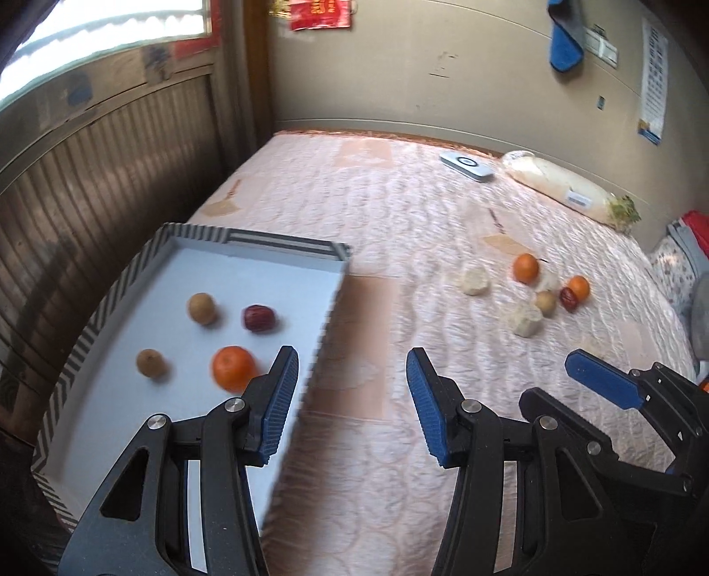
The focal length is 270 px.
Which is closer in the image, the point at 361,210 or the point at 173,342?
the point at 173,342

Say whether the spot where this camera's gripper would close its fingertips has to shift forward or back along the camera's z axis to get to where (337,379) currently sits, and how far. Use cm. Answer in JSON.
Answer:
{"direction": "forward", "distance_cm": 6.2}

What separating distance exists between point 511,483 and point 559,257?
29.6 cm

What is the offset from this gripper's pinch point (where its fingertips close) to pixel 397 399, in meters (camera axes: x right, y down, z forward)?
(0.034, 0.044, 0.052)

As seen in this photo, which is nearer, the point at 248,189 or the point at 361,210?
the point at 361,210

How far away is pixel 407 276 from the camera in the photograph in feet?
0.852

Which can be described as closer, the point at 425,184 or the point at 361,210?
the point at 361,210

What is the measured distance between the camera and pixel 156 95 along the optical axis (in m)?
0.283

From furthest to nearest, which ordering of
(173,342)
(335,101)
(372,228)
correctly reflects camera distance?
1. (335,101)
2. (372,228)
3. (173,342)

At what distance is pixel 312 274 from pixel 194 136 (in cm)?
45.1

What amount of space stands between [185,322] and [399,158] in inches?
16.92

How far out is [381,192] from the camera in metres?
0.364

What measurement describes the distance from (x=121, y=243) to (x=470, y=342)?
1.566 ft

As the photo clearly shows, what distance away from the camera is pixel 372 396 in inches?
7.24

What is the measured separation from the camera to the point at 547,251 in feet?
0.983

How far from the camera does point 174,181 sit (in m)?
0.409

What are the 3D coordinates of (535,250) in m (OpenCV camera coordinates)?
(0.245, -0.052, 0.299)

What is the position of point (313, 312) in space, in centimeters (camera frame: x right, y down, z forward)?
(-3.2, 1.9, 22.9)

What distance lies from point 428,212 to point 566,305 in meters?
0.208

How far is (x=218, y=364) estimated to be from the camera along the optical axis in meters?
0.165

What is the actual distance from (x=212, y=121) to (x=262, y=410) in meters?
0.641

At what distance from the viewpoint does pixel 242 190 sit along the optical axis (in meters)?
0.375

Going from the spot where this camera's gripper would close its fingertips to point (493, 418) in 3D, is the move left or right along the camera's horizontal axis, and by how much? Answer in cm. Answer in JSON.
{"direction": "right", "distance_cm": 4.4}

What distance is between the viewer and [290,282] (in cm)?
24.9

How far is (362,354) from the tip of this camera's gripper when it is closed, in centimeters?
7.7

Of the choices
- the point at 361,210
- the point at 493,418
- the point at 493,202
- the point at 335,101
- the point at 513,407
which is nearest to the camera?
the point at 493,418

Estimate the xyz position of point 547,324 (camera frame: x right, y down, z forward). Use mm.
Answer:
(200, 36, 223)
